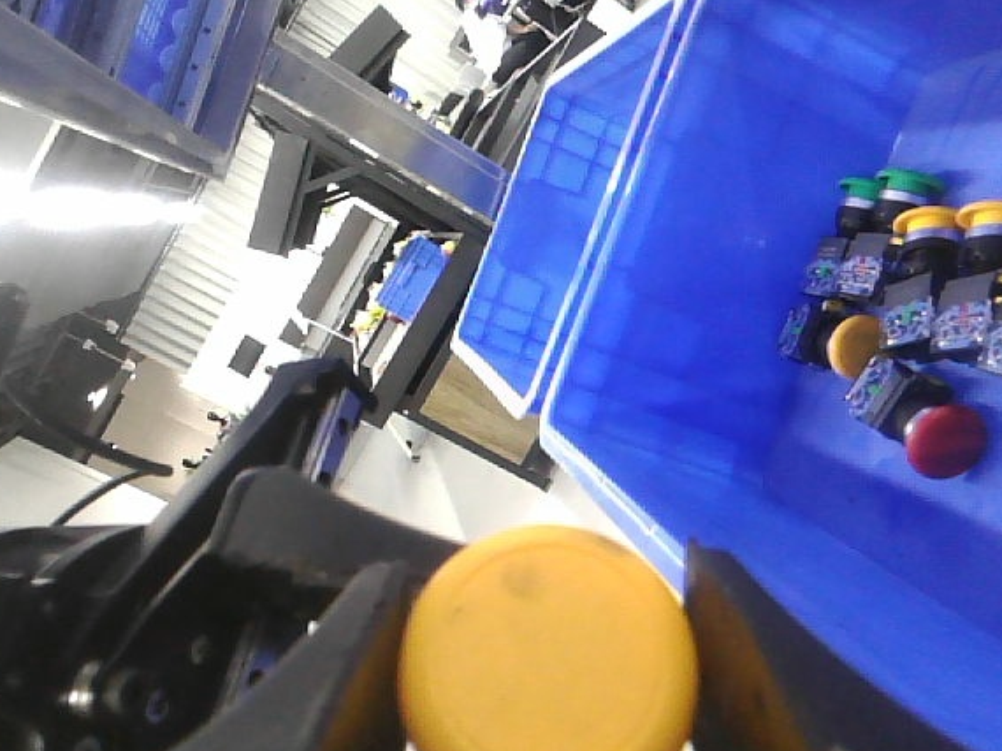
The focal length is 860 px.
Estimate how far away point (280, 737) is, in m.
0.075
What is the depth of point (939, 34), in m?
0.497
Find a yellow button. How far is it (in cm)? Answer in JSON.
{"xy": [549, 660], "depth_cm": 10.2}
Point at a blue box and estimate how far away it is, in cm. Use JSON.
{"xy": [596, 106], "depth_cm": 90.4}
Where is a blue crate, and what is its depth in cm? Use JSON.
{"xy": [804, 87], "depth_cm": 54.5}
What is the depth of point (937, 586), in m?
0.407
